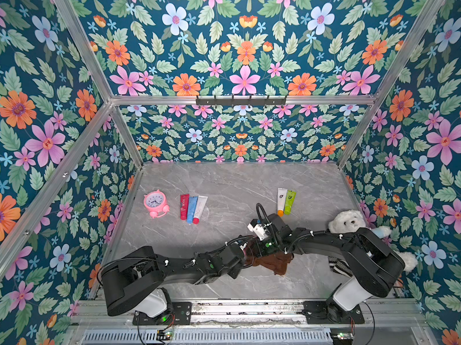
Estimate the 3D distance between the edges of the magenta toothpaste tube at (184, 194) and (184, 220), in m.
0.143
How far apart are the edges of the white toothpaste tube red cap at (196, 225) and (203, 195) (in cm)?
15.7
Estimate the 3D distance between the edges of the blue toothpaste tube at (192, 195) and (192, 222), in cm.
14.7
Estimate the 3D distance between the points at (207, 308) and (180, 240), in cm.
29.4
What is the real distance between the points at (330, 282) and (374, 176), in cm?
53.4
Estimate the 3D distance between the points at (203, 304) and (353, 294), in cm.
50.5
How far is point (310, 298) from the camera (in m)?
0.795
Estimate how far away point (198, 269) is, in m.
0.581
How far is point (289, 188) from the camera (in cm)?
110.4
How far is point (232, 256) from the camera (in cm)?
65.5
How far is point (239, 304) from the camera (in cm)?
77.8
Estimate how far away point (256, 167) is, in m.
1.208
